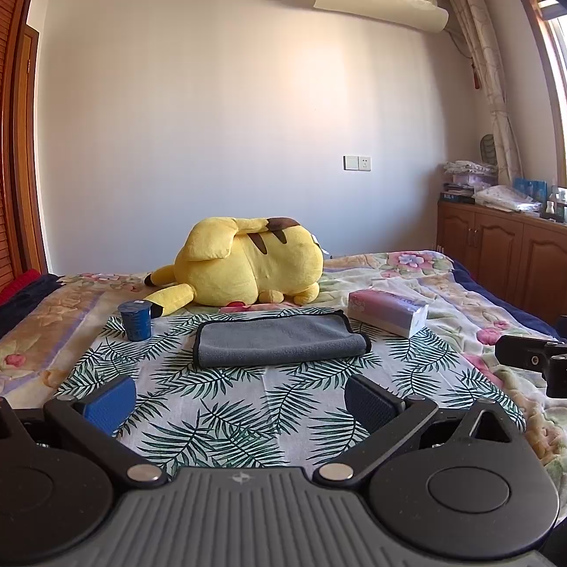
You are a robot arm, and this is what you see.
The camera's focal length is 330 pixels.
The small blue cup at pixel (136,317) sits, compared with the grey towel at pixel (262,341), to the left in the photo.
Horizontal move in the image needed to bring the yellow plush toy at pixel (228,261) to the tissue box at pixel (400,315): right.
